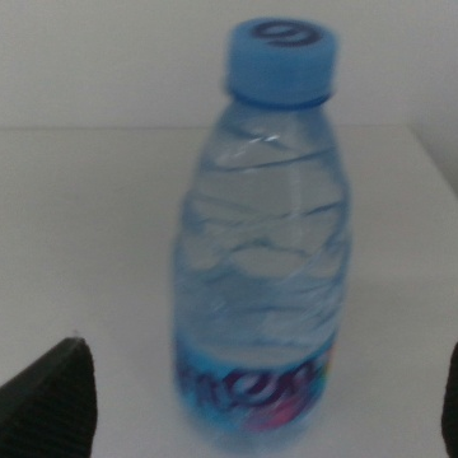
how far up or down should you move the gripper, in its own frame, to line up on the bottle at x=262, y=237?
0.6 cm up
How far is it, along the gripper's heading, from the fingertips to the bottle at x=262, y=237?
6.8 cm
